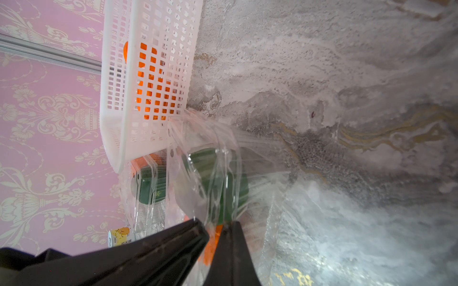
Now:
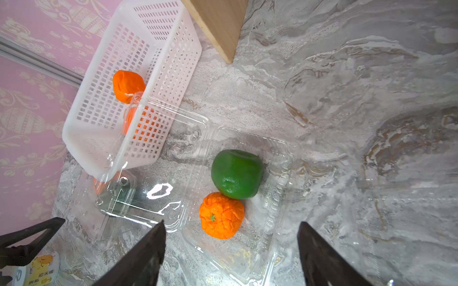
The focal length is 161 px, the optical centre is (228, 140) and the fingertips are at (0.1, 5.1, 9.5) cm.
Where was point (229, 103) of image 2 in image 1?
[253, 37]
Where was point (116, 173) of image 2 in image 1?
[131, 163]
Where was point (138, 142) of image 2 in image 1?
[154, 122]
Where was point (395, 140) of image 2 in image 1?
out of view
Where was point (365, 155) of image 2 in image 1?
out of view
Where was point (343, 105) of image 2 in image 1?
out of view
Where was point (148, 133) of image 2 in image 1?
[164, 109]
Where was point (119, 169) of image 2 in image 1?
[128, 160]
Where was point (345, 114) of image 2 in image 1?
out of view
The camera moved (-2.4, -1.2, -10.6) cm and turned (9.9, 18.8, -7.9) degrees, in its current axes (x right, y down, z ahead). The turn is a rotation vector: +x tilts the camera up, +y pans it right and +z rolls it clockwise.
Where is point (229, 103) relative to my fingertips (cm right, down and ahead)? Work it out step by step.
In image 1: (253, 37)
Lens distortion: small
Corrected for the turn = (253, 37) rotated by (-9.9, -18.8, 7.9) degrees = (211, 74)
Shift in y = 74 - 103 = -29 px
Pixels from centre = 74 - 140 = -66 px
Depth = (focal length * move down - pixels from centre * move ahead) / shift = (161 * (-1.2) - (-66) * (-10.6)) / (-29) = (-193.2 - 699.6) / (-29) = -892.8 / (-29) = 30.8 cm
Right of the camera ≈ 0.1 cm
Down from the camera ≈ -6.5 cm
From the fingertips = (right, down, depth) - fingertips = (0.1, -6.5, 30.8) - (0.1, 5.1, 9.5) = (0.0, -11.6, 21.3) cm
Between the fingers? no
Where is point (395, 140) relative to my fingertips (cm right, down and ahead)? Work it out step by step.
In image 1: out of view, so can't triangulate
Depth by eye ≈ 19.4 cm
Right of the camera = (x - centre x) * depth / focal length = (395 - 228) * 19.4 / 161 = 20.1 cm
Down from the camera = (y - centre y) * depth / focal length = (140 - 140) * 19.4 / 161 = 0.0 cm
From the fingertips = (right, down, depth) - fingertips = (20.1, 0.0, 19.4) - (0.1, 5.1, 9.5) = (20.0, -5.1, 9.9) cm
Between the fingers? no
